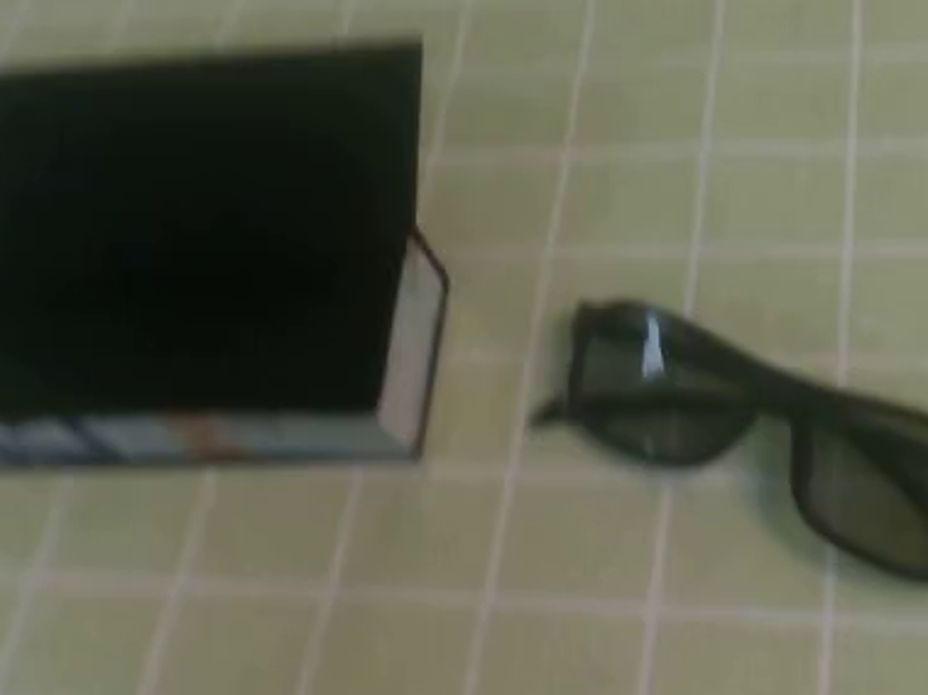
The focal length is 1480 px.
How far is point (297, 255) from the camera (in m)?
0.447
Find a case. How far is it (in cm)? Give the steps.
Location: (172, 250)
Edge pixels: (156, 59), (165, 463)
Size in the image = √((165 - 156)² + (463 - 59)²) = 404 px
True size ≈ 12.9 cm
Distance from the camera = focal length · true size / size in the image = 1480 · 12.9 / 404 = 47.3 cm
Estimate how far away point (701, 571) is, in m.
0.426
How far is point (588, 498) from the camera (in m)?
0.445
